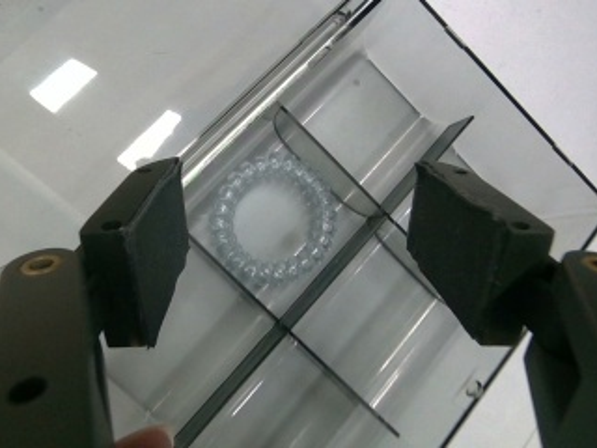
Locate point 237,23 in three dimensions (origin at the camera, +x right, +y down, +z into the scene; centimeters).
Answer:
(-2.7, -8.8, 17.6)

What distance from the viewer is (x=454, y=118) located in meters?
0.184

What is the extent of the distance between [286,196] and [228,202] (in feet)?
0.081

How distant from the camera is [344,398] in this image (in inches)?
6.83

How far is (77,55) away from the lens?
0.158m

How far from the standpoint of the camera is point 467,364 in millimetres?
191

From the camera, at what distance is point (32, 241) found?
148 millimetres

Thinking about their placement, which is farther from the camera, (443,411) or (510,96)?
(443,411)

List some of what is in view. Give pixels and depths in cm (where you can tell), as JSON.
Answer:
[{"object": "organizer box", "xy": [474, 148], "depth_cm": 19.0}, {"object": "beaded ring", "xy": [273, 219]}]

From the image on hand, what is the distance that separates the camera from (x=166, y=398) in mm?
154

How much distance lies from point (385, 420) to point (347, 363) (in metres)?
0.031

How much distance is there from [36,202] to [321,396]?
5.47 inches

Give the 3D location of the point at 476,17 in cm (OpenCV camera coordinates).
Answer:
(8.9, -10.4, 20.9)

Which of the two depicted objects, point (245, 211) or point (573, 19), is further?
point (573, 19)

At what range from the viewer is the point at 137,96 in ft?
0.534

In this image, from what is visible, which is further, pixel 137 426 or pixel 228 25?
pixel 228 25

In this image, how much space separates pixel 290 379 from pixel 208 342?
0.038 metres

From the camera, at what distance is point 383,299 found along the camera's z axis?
18.3 cm
